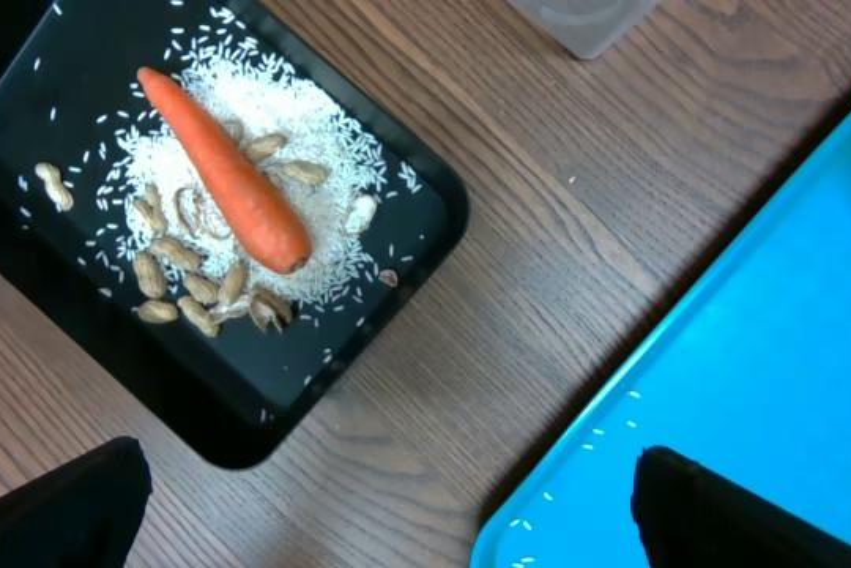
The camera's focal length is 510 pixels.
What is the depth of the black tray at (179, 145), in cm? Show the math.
True size ≈ 18.8 cm
Edge pixels: (38, 304), (284, 29)
Size in the image = sqrt((284 - 38)^2 + (304 - 29)^2) = 369 px
Distance from the camera = focal length * true size / size in the image = 510 * 18.8 / 369 = 26.0 cm
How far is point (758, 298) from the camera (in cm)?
25.3
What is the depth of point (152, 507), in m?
0.302
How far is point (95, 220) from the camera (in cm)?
28.4
